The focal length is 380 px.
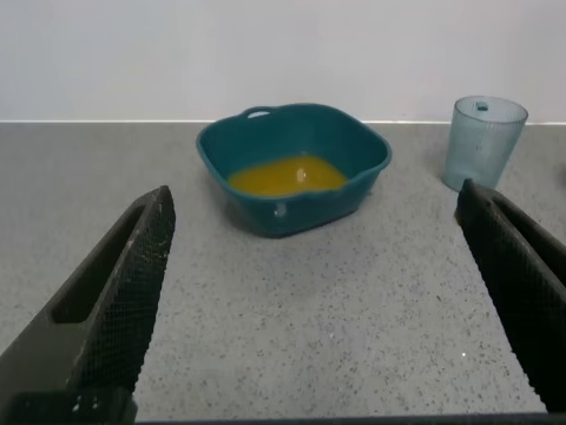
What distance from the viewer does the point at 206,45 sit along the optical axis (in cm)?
64.0

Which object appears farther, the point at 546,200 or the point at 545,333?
the point at 546,200

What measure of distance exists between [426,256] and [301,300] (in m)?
0.151

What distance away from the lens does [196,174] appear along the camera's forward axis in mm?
572

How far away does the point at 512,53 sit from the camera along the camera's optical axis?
0.603 m

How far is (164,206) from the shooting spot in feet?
0.364

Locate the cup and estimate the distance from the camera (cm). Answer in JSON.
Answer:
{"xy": [485, 141], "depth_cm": 45.4}

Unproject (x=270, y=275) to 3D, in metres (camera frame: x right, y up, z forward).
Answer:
(-0.013, -0.067, 0.407)

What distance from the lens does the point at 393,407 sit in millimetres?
294

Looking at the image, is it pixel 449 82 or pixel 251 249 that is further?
pixel 449 82

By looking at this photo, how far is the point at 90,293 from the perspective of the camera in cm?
8.2

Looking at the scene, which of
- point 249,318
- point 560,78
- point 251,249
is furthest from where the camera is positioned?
point 560,78

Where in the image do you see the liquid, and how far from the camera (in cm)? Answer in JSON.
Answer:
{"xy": [285, 177], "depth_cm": 54.9}

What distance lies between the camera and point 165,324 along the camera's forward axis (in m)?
0.363

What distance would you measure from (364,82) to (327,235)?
0.332 meters

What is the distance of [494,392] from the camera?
0.300 metres

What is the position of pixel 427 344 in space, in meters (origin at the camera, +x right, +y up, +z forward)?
(0.128, -0.117, 0.336)

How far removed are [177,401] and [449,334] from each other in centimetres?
24.2

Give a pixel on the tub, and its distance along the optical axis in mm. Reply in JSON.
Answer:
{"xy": [360, 177], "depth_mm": 408}

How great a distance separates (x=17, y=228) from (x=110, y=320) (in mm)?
510
